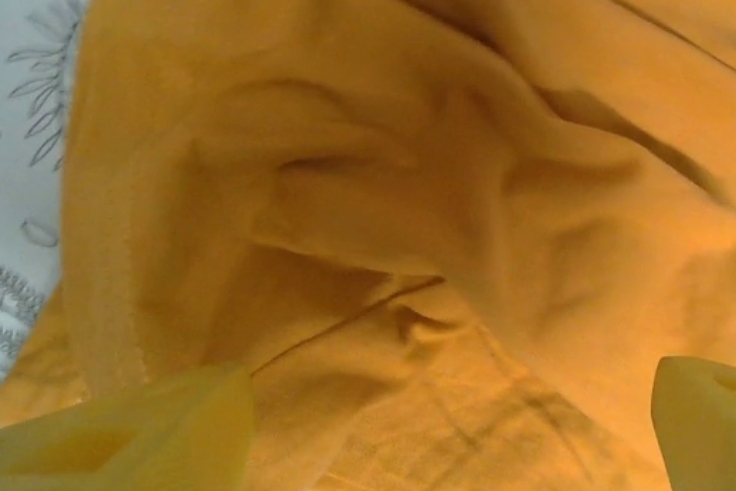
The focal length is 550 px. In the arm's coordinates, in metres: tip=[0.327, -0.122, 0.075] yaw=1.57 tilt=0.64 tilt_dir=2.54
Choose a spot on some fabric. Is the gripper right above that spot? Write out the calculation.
Fabric: pixel (379, 170)
Spot straight below the gripper: (380, 334)
Offset right in the image ≈ 0.001 m
Offset up in the image ≈ 0.040 m
Image right, in the arm's axes = (cos(yaw), sin(yaw)) = (cos(1.57), sin(1.57)) = (0.001, 1.000)
Image up, in the arm's axes = (-sin(yaw), cos(yaw)) = (-1.000, 0.001)
Move = offset right * image right + offset up * image up = 0.001 * (0.001, 1.000) + 0.040 * (-1.000, 0.001) = (-0.040, 0.001) m
New position = tip + move = (0.327, -0.122) + (-0.040, 0.001) = (0.287, -0.121) m
Length of the move = sqrt((-0.040)^2 + 0.001^2) = 0.040 m
Lined up (within 0.02 m)? 0.040 >= 0.02, so no
